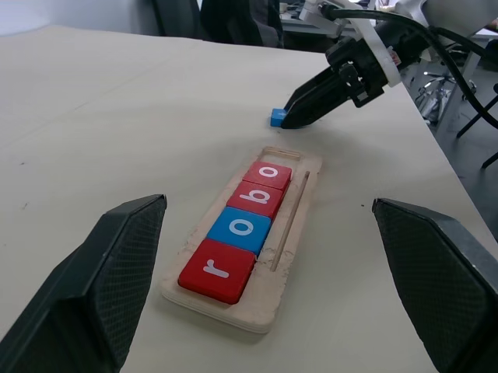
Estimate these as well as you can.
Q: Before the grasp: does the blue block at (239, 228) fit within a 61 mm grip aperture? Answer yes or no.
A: yes
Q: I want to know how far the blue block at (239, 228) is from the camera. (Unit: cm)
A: 19.4 cm
